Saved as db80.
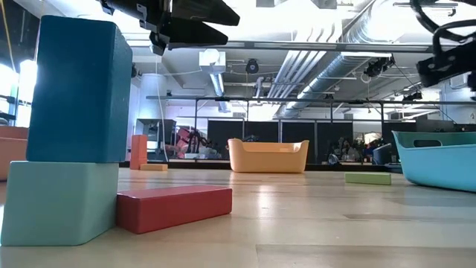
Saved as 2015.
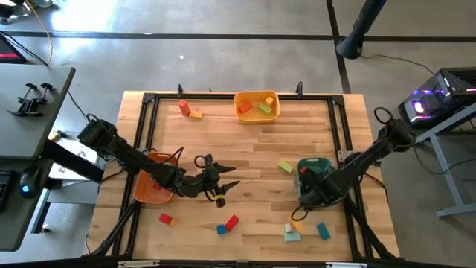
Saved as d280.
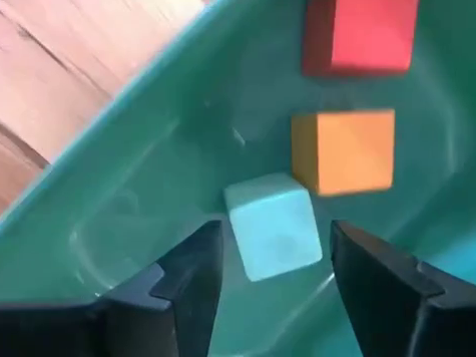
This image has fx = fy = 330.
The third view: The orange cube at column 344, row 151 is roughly 0.041 m across.
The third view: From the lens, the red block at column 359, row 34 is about 0.109 m away.
